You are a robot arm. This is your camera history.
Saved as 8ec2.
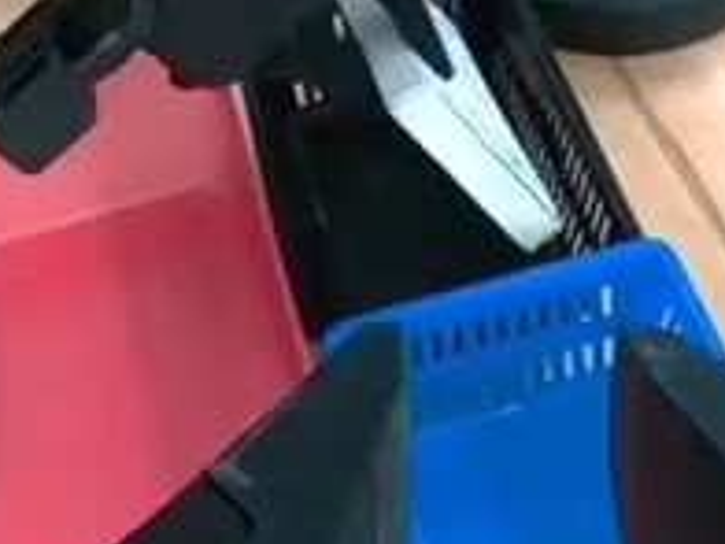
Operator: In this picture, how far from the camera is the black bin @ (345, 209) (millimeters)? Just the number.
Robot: 425
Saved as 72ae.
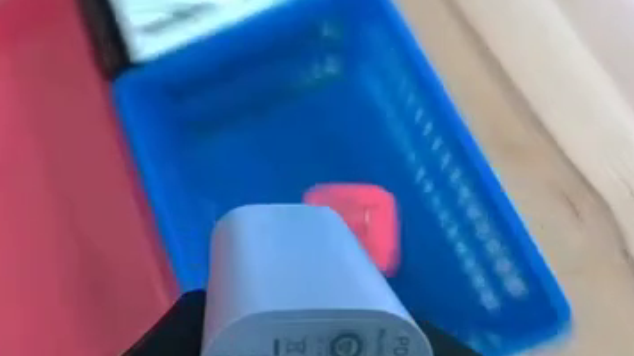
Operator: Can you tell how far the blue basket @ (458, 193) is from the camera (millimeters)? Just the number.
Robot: 226
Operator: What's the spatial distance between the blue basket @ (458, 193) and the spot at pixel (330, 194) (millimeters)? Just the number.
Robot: 48
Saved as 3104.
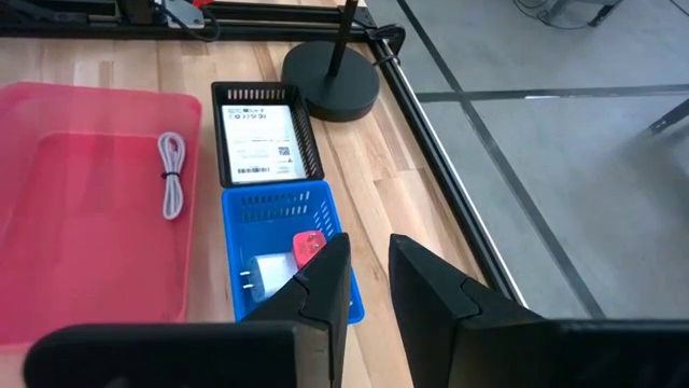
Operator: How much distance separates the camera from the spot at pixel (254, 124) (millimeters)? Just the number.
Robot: 425
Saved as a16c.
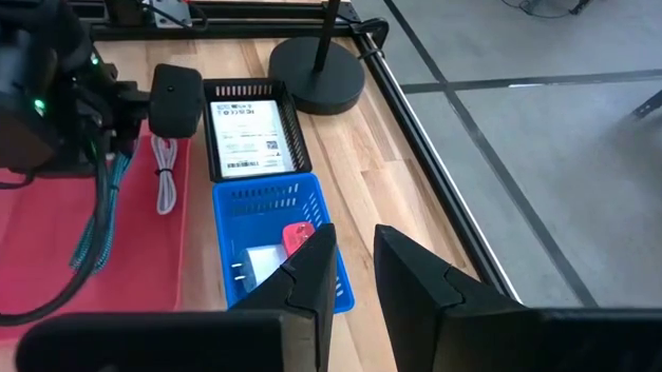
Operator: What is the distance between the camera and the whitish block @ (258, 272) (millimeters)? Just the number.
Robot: 332
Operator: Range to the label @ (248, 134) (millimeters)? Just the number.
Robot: 415
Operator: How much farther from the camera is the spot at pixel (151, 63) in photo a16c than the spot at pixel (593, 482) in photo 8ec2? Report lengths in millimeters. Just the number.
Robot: 99
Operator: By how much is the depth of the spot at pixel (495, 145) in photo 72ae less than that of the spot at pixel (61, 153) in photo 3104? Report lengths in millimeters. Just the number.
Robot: 118
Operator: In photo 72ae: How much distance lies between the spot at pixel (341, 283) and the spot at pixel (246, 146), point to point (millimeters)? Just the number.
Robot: 198
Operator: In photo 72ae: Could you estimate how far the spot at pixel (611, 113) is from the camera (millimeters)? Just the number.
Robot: 270
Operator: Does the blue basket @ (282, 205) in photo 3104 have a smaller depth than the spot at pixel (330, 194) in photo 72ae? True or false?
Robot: False
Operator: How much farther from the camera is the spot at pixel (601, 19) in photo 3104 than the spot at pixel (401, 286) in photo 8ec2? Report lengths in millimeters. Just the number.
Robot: 2433
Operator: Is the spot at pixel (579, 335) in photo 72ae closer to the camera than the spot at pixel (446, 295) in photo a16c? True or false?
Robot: False
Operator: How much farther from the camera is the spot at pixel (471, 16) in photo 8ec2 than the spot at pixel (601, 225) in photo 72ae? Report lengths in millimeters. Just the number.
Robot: 220
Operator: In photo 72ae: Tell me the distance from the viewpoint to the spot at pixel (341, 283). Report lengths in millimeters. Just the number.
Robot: 79
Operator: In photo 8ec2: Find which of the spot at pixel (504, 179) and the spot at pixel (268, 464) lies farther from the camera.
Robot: spot at pixel (504, 179)
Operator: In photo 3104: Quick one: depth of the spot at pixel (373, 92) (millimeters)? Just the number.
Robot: 532
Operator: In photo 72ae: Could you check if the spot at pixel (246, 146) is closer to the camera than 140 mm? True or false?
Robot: False
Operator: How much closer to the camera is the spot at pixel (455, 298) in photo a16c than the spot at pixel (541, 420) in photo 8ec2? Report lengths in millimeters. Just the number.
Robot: 339
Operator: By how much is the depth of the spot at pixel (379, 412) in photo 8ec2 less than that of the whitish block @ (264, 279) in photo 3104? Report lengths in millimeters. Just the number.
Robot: 244
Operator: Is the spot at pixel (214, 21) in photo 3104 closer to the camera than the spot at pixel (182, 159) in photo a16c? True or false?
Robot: False
